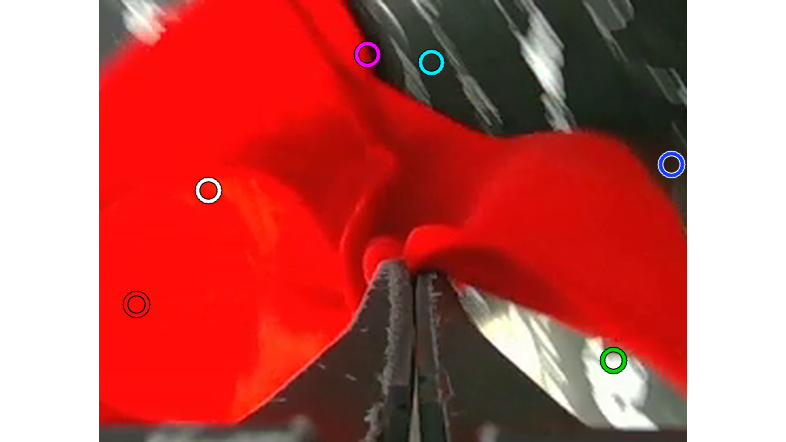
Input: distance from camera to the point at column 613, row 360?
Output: 39.3 cm
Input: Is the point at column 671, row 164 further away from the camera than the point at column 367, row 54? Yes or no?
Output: no
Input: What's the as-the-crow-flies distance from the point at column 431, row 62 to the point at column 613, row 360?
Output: 17.1 cm
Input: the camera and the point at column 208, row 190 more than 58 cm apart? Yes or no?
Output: no
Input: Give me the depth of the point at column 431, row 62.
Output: 42.1 cm
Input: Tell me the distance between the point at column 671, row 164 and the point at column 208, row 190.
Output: 22.9 cm
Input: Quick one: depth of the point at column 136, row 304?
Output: 41.7 cm
